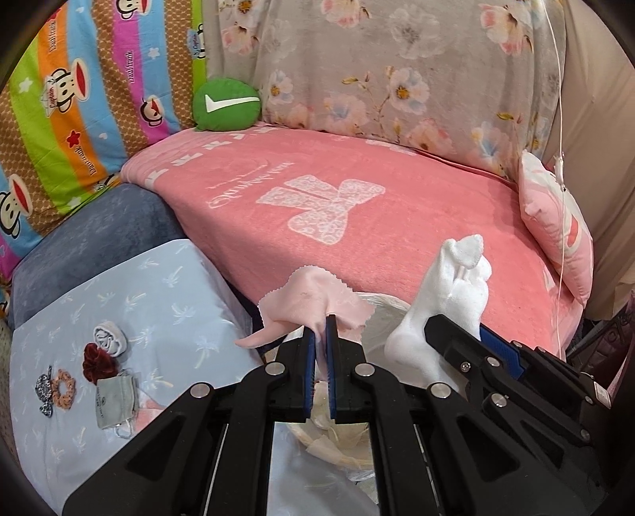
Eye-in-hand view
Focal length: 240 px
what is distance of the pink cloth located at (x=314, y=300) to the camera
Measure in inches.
5
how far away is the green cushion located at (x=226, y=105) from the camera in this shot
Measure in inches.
36
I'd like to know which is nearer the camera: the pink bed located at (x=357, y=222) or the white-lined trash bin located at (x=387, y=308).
white-lined trash bin
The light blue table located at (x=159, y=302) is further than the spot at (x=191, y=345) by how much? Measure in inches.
2
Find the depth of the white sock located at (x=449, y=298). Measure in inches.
5
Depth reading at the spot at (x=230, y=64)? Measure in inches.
34
